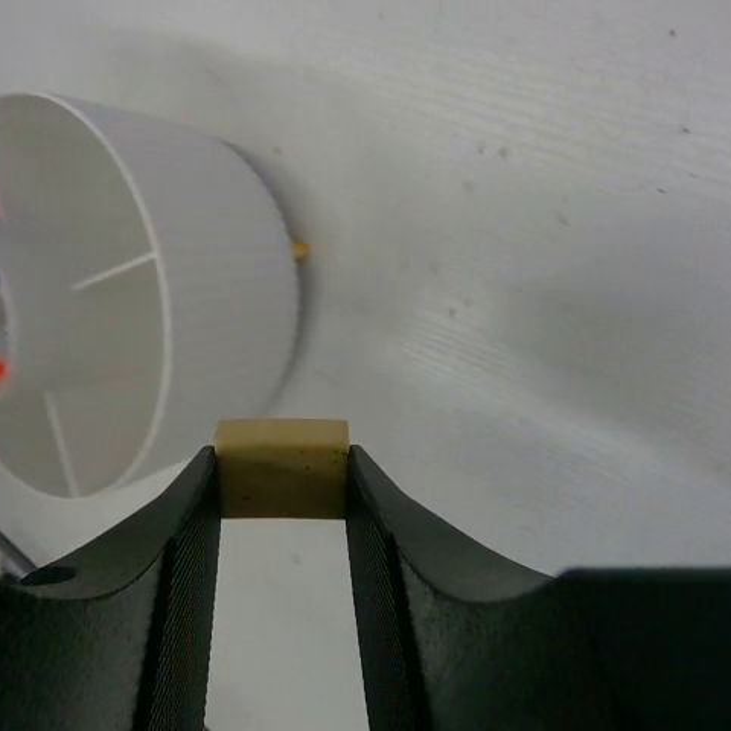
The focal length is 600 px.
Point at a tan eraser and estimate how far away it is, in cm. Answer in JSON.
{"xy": [280, 454], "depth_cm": 13.4}
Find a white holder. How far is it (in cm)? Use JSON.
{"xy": [233, 305], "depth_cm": 19.8}
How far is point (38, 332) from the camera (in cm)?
18.6
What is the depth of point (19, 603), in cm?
4.3
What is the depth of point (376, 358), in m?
0.25
